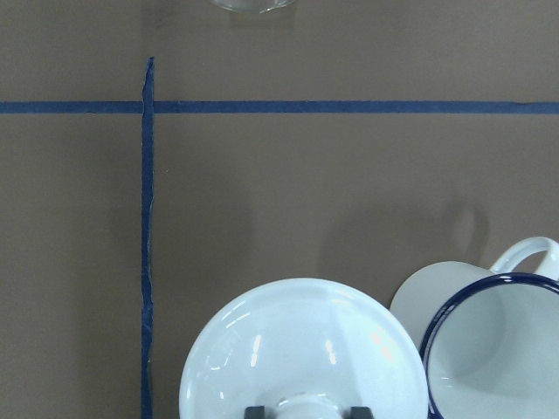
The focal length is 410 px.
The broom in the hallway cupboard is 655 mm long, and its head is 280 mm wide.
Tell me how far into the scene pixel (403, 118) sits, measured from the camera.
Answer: 12.9 inches
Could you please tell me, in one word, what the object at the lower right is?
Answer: Mug
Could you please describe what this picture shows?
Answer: A shiny white round dish-like object and a white mug with a dark blue rim sit on a grey-brown surface marked with crossing strips of blue tape, with part of a clear object at the top edge.
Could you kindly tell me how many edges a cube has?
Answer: Twelve edges
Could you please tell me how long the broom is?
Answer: The broom is 655 mm long.
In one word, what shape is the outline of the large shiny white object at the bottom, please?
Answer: Round
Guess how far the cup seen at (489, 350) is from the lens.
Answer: 11.3 inches
